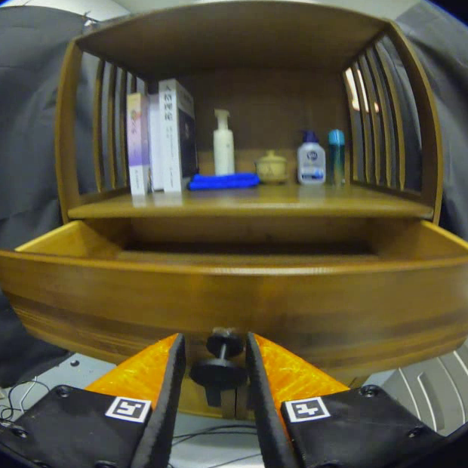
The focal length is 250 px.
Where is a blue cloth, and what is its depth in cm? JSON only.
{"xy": [224, 182], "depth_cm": 44.6}
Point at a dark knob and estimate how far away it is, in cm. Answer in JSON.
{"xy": [220, 371], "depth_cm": 11.7}
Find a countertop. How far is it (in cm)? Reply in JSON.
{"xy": [254, 202], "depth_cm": 29.4}
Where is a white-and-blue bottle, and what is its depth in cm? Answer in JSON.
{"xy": [310, 159], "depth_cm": 47.3}
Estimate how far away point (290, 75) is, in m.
0.476
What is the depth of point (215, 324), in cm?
15.5
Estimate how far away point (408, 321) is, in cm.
14.1
